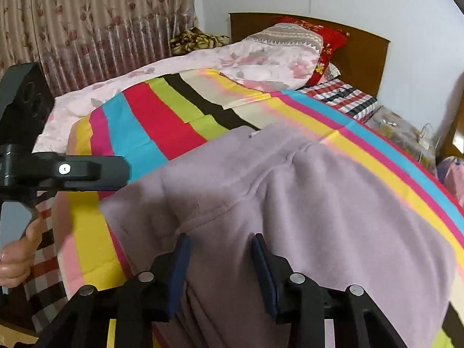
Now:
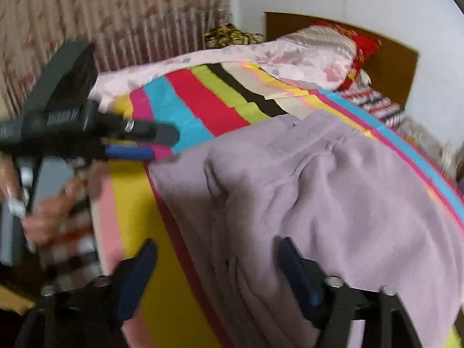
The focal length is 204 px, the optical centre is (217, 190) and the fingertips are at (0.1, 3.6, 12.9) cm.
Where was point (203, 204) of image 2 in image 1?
[155, 238]
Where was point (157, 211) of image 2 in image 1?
[113, 247]
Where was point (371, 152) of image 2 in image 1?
[334, 160]
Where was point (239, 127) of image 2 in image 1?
[194, 146]
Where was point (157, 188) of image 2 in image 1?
[110, 224]
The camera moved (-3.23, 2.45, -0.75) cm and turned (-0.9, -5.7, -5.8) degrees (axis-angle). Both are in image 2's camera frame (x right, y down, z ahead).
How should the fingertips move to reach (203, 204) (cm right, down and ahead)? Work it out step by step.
Same point in image 1: (155, 238)
Lens distortion: too large to triangulate
Depth by eye ≈ 17.1 cm
Right of the camera = (x − centre x) × depth / focal length = (203 − 217) × 17.1 / 204 = -1.2 cm
Down from the camera = (y − centre y) × depth / focal length = (204 − 190) × 17.1 / 204 = 1.2 cm
From the fingertips = (right, down, depth) − fingertips = (-1.2, 1.2, 17.1) − (0.1, 3.6, 12.9) = (-1.3, -2.4, 4.2) cm
Would closing now pinch that exact spot? no
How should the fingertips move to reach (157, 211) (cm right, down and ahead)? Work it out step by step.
Same point in image 1: (113, 247)
Lens distortion: too large to triangulate
Depth by eye ≈ 20.2 cm
Right of the camera ≈ -6.2 cm
Down from the camera ≈ 2.1 cm
From the fingertips = (right, down, depth) − fingertips = (-6.2, 2.1, 20.2) − (0.1, 3.6, 12.9) = (-6.3, -1.5, 7.3) cm
Would closing now pinch that exact spot? no
